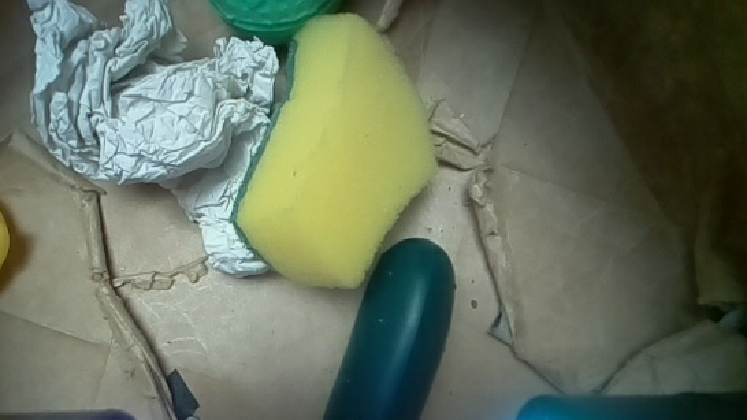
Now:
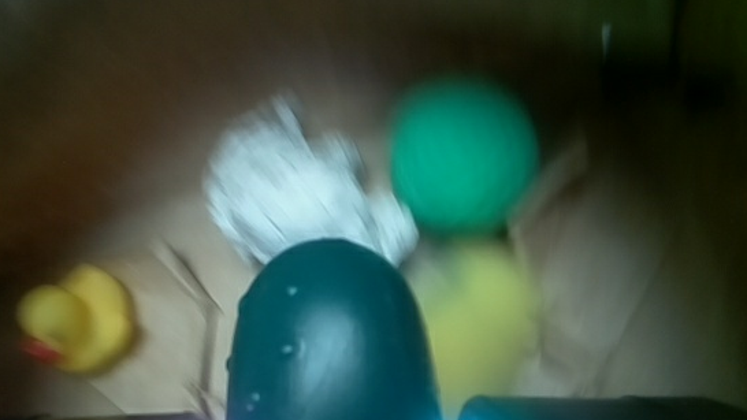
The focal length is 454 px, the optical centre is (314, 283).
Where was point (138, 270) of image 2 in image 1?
[4, 175]
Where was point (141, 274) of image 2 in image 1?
[8, 178]
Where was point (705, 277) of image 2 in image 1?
[569, 52]
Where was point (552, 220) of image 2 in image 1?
[418, 23]
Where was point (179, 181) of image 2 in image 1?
[18, 64]
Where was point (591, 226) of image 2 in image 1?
[457, 21]
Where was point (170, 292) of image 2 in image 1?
[45, 189]
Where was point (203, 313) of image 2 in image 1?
[88, 201]
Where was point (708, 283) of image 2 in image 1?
[573, 58]
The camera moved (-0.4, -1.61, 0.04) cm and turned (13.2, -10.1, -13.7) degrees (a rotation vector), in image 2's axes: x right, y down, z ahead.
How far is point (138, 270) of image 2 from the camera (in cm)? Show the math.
In image 1: (4, 175)
Lens distortion: too large to triangulate
Depth by eye: about 16.8 cm
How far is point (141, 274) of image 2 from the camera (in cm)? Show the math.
In image 1: (8, 178)
Lens distortion: too large to triangulate
Depth by eye: about 16.7 cm
